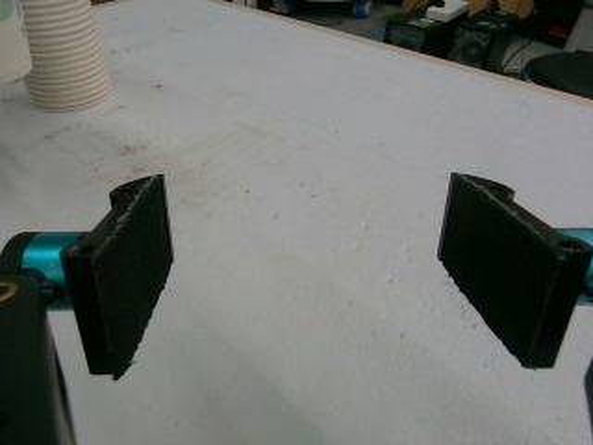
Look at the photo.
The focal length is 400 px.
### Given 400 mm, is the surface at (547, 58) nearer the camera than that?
no

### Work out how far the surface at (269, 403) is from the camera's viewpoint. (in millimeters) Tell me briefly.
Depth: 167 mm.

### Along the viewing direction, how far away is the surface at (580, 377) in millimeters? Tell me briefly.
183 mm from the camera.

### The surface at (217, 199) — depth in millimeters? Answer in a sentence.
It's about 263 mm away.

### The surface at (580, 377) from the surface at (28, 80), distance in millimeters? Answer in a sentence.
I'd say 435 mm.

